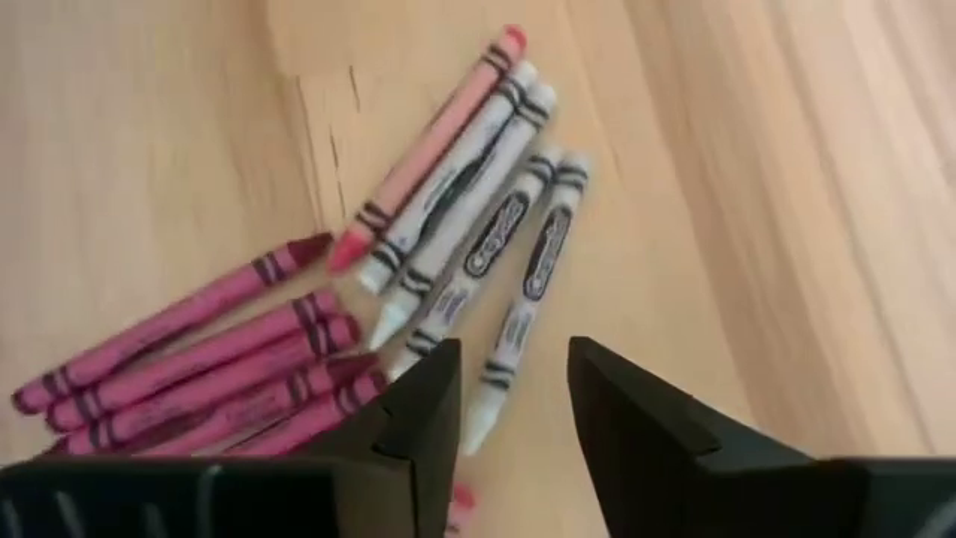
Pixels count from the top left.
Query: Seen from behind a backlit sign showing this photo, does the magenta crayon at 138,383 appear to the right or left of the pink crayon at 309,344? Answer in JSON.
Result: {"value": "right"}
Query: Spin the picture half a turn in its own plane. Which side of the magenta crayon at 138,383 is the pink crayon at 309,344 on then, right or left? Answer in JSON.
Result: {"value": "left"}
